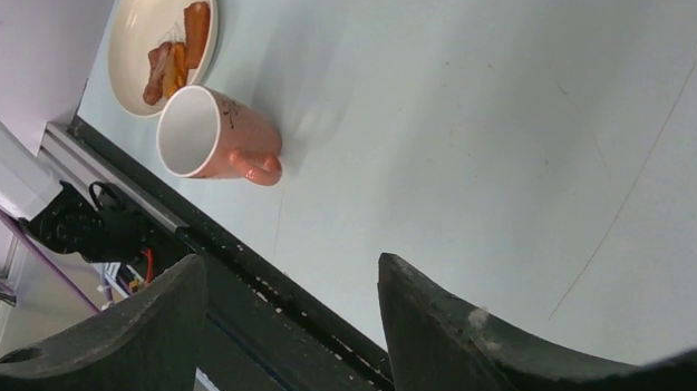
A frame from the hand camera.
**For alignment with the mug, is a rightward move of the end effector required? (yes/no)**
No.

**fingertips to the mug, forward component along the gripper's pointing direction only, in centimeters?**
The approach-axis offset between the TCP and the mug is 21.0 cm.

